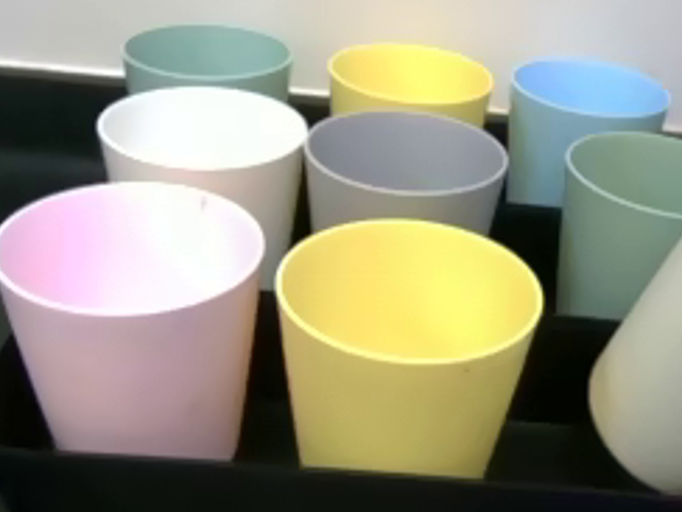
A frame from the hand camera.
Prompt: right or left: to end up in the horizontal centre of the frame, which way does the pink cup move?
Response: right

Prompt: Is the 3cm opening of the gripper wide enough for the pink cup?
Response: no

